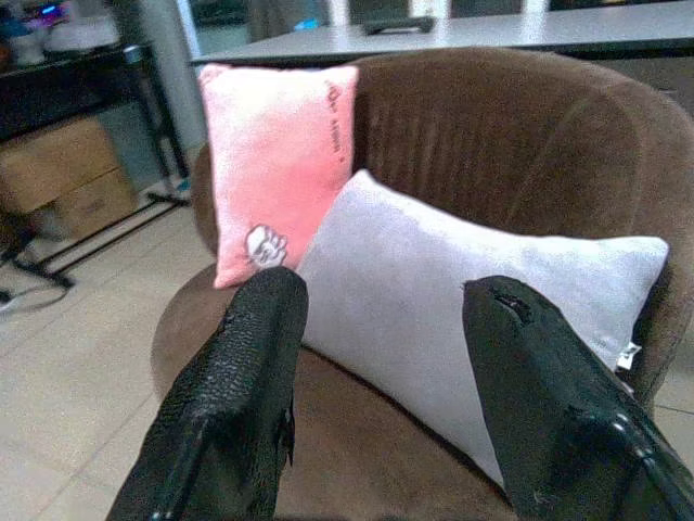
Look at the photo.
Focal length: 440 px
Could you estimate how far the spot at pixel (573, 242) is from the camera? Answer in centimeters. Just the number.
45.1
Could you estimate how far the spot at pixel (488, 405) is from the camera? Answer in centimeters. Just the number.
8.8
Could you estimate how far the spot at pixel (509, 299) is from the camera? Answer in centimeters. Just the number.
8.3
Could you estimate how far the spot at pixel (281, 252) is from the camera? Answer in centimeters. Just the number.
77.4
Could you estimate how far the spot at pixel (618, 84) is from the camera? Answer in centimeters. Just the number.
61.8
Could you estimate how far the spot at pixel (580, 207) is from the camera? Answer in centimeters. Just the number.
54.1
